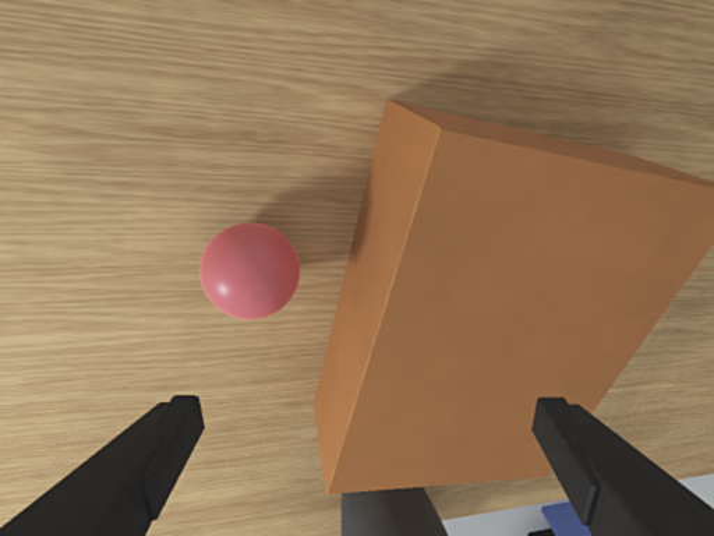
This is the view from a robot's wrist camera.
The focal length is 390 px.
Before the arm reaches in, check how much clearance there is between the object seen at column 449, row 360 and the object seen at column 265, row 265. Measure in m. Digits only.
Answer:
0.031
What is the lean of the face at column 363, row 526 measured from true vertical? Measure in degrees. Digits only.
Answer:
7
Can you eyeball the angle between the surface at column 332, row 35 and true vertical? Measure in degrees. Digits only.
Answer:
90
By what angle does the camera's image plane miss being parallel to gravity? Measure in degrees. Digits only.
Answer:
57
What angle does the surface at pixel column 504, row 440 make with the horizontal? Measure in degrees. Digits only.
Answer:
0
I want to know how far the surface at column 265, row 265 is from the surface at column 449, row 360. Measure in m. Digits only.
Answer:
0.102
